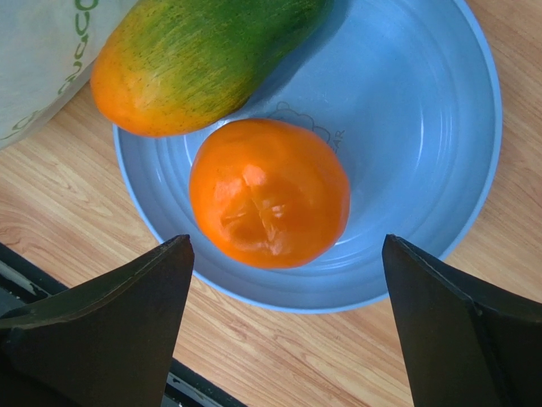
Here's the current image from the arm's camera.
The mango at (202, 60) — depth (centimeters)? about 15.0 centimeters
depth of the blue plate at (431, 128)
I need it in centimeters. about 19.0 centimeters
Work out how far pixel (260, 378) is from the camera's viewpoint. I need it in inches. about 11.1 inches
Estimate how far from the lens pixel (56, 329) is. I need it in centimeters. about 6.6 centimeters
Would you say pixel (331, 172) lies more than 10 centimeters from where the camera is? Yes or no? yes
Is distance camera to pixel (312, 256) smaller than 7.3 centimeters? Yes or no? no
